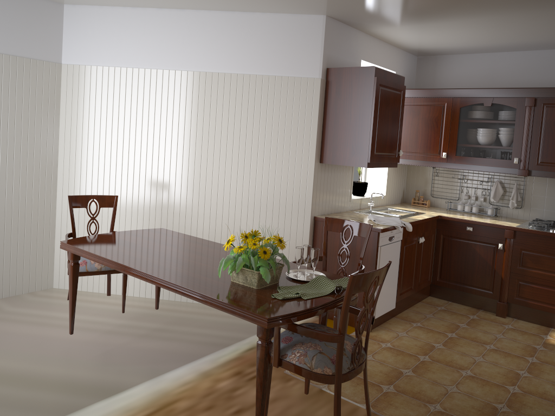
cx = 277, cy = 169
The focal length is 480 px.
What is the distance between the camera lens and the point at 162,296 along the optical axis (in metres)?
4.10

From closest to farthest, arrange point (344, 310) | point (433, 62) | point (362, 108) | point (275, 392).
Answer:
1. point (344, 310)
2. point (275, 392)
3. point (362, 108)
4. point (433, 62)

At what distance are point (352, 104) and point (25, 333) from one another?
2866 millimetres

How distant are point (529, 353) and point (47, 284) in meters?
3.91

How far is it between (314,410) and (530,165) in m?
2.92

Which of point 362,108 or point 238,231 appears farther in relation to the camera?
point 238,231

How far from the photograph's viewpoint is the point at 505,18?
3566mm

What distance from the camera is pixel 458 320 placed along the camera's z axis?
4056 millimetres

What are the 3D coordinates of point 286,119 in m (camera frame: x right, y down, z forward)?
(0.07, -0.41, 3.91)

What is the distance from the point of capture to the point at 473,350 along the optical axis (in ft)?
11.4

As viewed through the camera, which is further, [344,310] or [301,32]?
[301,32]

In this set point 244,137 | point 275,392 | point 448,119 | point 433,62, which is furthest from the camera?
point 433,62

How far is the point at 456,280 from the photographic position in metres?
4.49

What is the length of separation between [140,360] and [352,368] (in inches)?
63.0

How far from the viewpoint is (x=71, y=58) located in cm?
408

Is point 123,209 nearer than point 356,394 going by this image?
No

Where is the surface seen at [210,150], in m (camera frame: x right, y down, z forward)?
(-0.56, -0.16, 3.99)

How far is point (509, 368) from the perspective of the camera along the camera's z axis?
10.6 feet

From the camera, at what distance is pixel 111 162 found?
4.08 metres

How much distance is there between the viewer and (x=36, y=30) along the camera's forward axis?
12.8ft

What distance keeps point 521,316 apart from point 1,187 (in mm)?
4474

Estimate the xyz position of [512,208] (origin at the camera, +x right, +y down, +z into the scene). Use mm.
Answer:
(2286, 375, 4650)

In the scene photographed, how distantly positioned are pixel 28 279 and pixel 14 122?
132 centimetres
